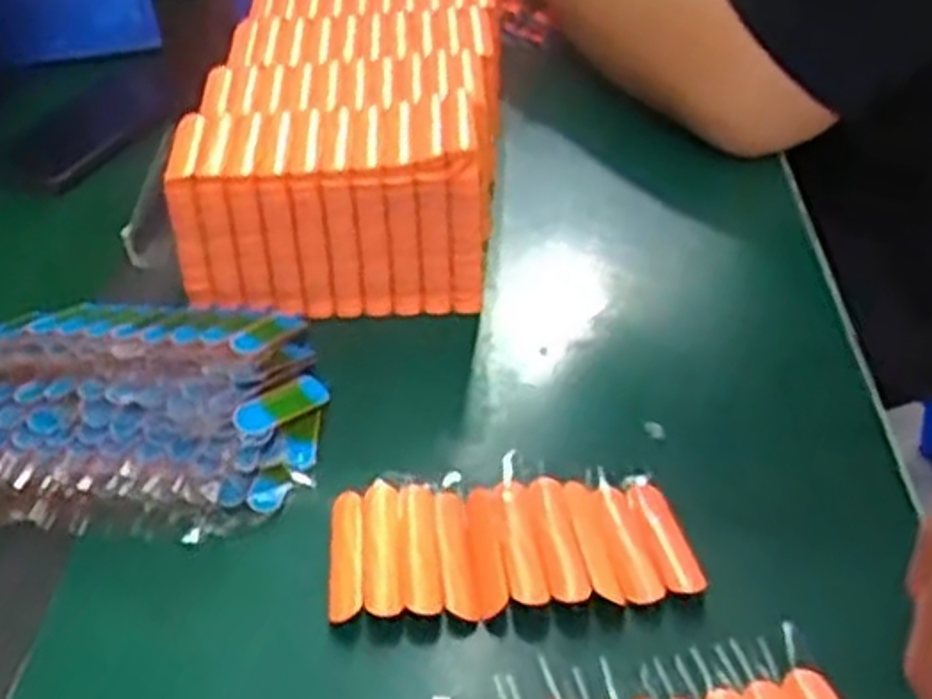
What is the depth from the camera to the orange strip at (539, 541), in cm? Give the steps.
Edge pixels: (328, 557), (691, 545)
Real span across the line of sight ≈ 14.8 cm
Apparent span = √((691 − 328)² + (557 − 545)²) = 363 px
Focal length ≈ 1140 px
Depth = focal length × real span / apparent span = 1140 × 14.8 / 363 = 46.5 cm
